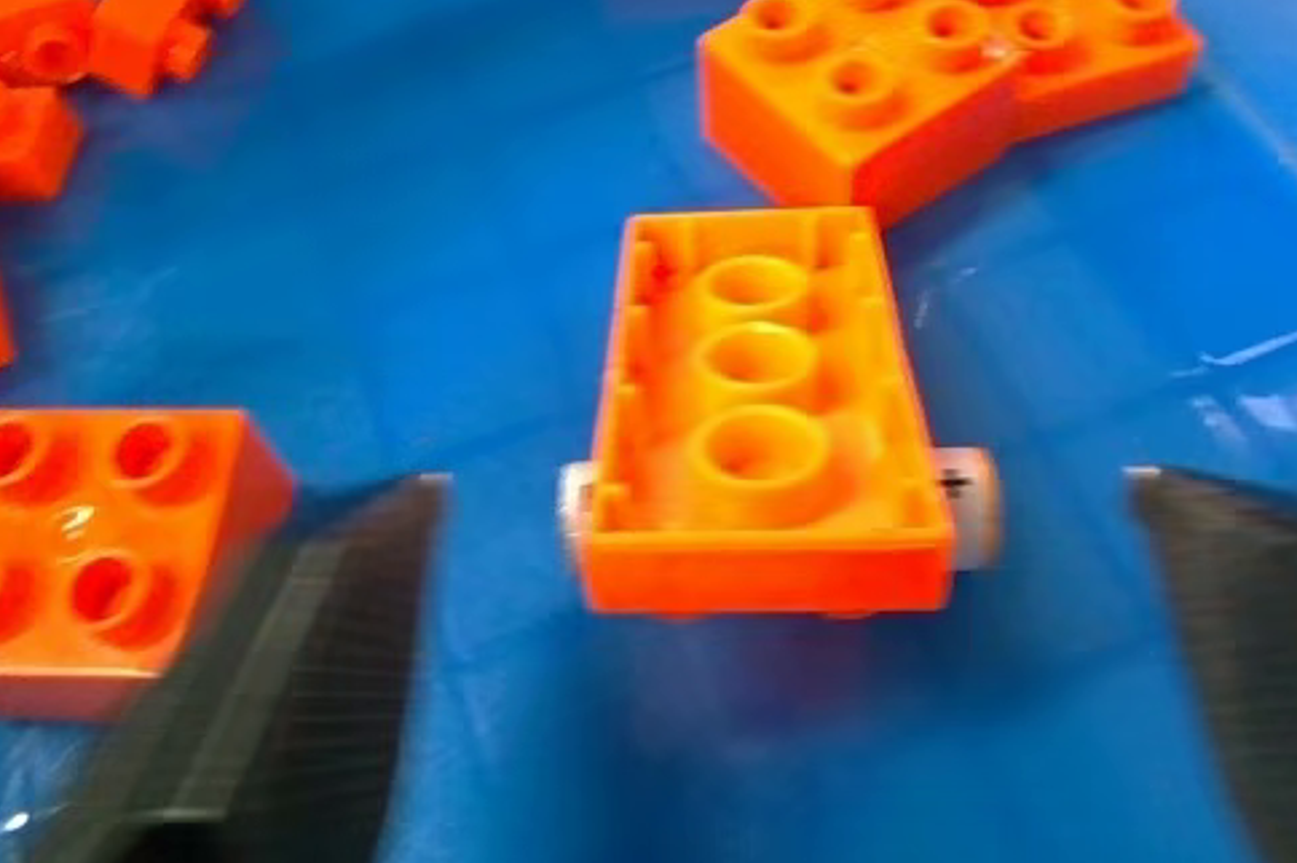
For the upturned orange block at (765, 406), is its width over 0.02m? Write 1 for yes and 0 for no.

1

